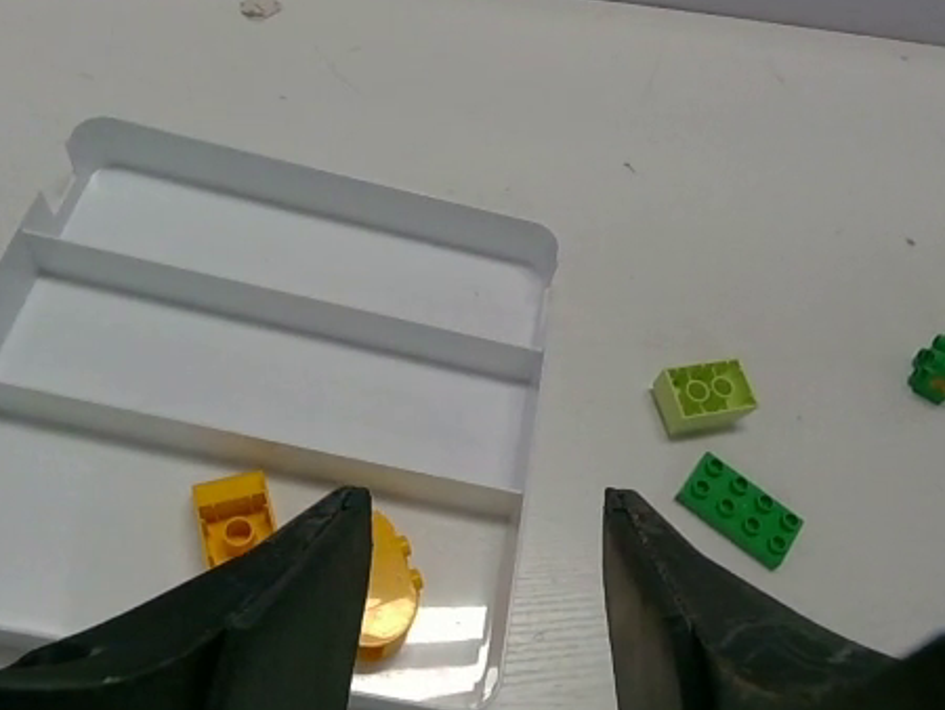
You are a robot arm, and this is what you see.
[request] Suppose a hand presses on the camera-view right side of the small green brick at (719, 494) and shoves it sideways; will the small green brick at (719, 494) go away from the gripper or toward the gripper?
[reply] Toward the gripper
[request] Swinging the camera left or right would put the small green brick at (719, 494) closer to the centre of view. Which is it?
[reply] Right
